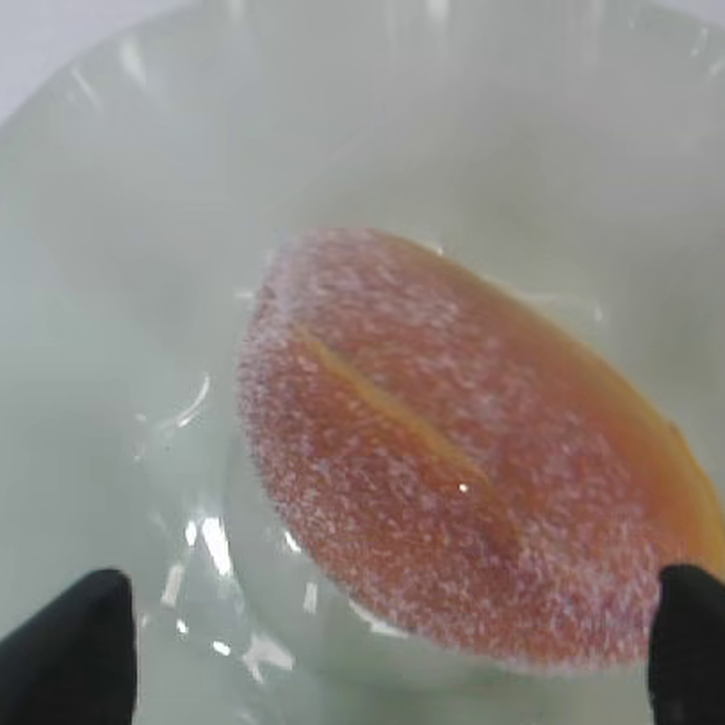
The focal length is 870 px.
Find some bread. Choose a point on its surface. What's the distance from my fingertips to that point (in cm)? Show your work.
Where the fingertips would meet: at (392, 629), depth: about 12.0 cm
Bread: at (458, 462), depth: about 14.6 cm
Forward = object depth - fingertip depth = 14.6 - 12.0 = 2.6 cm
Right of the fingertips: about 1.2 cm
Down from the fingertips: about -2.1 cm
Total distance = sqrt(forward^2 + right^2 + down^2) = sqrt(2.6^2 + 1.2^2 + (-2.1)^2) = 3.6 cm
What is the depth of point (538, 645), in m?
0.162
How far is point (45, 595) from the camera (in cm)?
18.3
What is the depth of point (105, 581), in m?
0.111
